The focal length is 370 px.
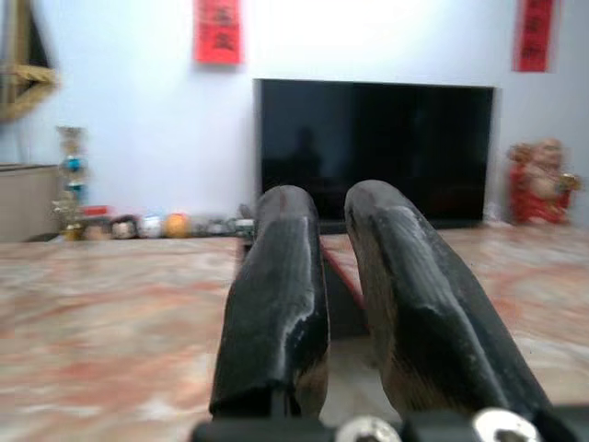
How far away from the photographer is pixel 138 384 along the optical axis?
14.74 inches

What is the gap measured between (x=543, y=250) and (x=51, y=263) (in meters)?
1.107

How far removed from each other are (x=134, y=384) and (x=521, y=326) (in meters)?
0.471

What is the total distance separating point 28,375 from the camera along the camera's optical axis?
0.392m

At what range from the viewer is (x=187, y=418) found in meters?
0.326

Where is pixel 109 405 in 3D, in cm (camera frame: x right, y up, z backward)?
(-17.1, -17.5, -34.3)

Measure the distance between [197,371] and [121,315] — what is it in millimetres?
198

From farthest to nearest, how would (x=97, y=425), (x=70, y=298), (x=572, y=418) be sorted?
(x=70, y=298)
(x=97, y=425)
(x=572, y=418)

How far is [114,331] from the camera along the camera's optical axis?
1.588ft

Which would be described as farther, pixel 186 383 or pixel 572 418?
pixel 186 383

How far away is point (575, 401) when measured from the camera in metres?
0.341

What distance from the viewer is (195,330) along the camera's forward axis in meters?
0.485

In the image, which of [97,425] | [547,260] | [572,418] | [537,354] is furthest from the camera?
[547,260]

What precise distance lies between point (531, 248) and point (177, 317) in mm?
804

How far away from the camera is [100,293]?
61.4cm

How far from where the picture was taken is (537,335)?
45.6cm

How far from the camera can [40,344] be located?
45.3cm

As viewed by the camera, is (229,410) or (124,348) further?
(124,348)

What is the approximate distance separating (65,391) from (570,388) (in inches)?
19.44

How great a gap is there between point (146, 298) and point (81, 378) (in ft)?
0.678

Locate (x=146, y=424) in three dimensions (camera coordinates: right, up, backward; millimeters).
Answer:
(-126, -180, -319)

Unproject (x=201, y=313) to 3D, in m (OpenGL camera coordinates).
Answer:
(-0.133, -0.140, -0.534)

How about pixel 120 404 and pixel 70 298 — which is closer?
pixel 120 404
